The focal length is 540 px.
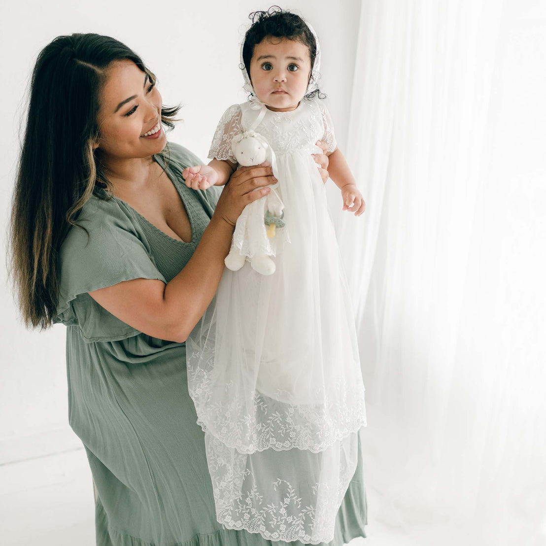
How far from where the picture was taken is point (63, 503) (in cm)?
210

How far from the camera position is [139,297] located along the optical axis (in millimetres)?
1157

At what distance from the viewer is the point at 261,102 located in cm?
127

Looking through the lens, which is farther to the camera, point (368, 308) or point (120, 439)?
point (368, 308)

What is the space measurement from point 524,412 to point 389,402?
0.80m

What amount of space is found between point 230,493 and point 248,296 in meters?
0.44

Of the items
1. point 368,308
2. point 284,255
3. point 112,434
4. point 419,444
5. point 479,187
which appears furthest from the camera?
point 368,308

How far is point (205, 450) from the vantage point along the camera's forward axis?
130cm

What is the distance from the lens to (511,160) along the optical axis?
159cm

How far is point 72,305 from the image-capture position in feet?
4.11

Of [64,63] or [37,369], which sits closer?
[64,63]

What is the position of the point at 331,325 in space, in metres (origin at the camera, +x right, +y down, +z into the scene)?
(0.13, 0.12, 1.18)

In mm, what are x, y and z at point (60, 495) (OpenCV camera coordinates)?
(-842, 885, 2137)

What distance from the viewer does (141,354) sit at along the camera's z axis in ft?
4.25

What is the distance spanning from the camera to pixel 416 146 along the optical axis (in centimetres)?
208

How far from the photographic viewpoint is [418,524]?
1.88 m

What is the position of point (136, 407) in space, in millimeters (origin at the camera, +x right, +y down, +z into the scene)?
(-331, 326, 1302)

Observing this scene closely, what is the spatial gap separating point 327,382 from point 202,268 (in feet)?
1.21

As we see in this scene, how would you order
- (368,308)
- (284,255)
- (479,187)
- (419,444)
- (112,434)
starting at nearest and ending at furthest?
(284,255)
(112,434)
(479,187)
(419,444)
(368,308)

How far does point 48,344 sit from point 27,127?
1.27 metres

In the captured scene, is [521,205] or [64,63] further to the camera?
[521,205]

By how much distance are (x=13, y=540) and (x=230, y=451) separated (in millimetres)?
1224

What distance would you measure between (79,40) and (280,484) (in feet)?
3.55
